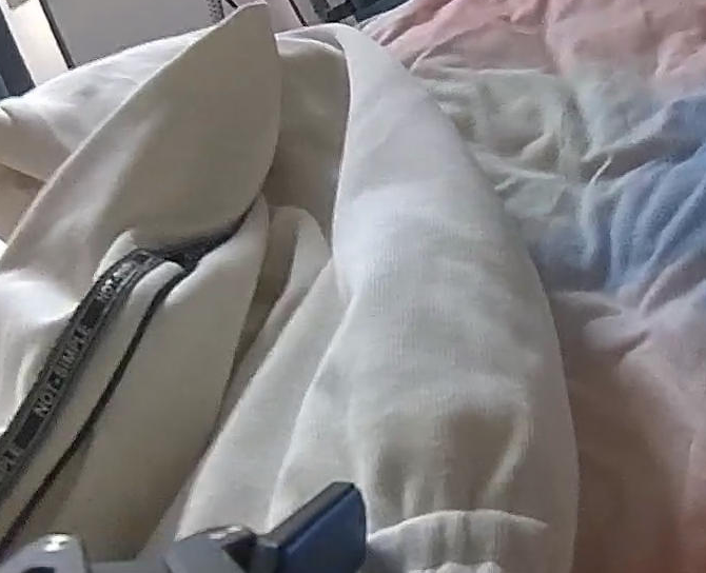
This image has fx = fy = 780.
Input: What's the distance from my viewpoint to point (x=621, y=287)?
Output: The depth is 28.4 centimetres.
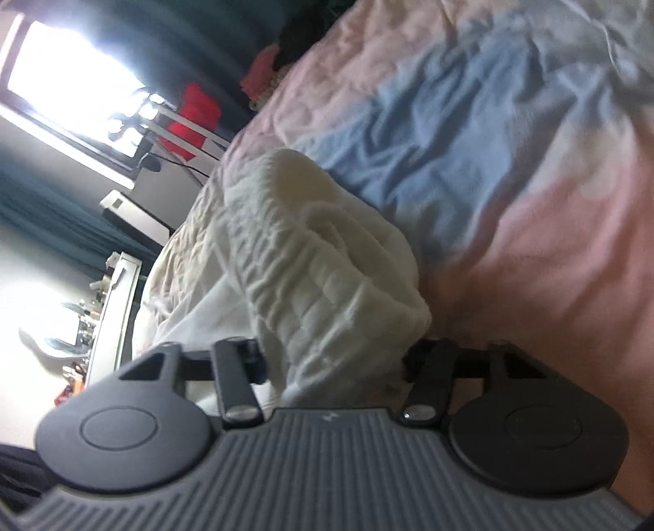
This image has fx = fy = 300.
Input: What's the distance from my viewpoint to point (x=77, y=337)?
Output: The depth is 133.5 centimetres.
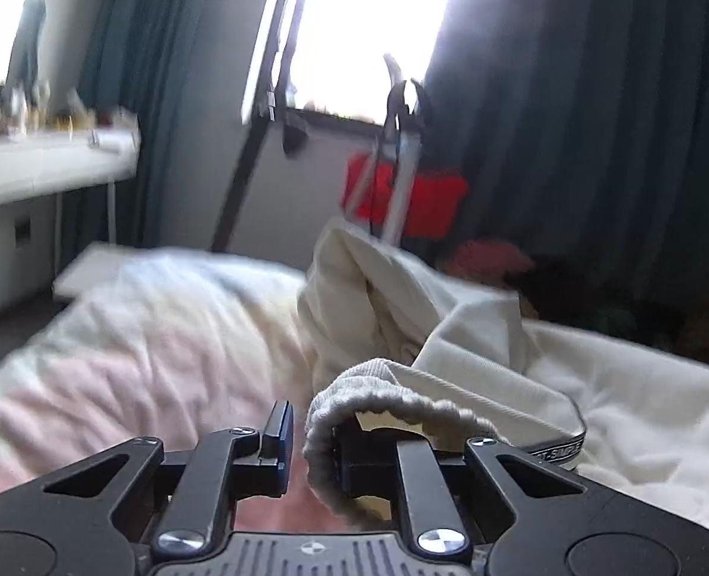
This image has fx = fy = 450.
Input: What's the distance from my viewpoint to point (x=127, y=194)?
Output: The depth is 161.5 centimetres.
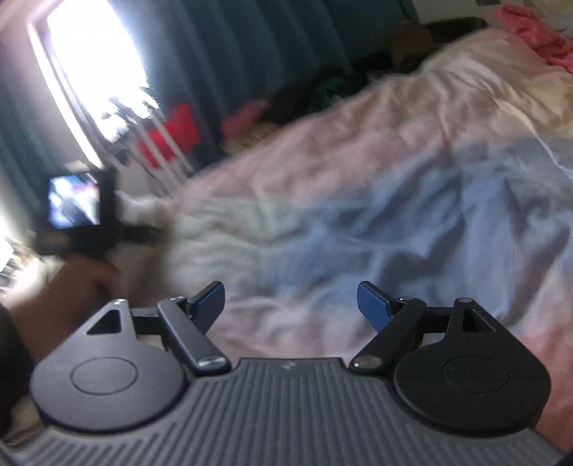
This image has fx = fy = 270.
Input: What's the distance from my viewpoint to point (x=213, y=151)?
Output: The depth is 136.7 centimetres.
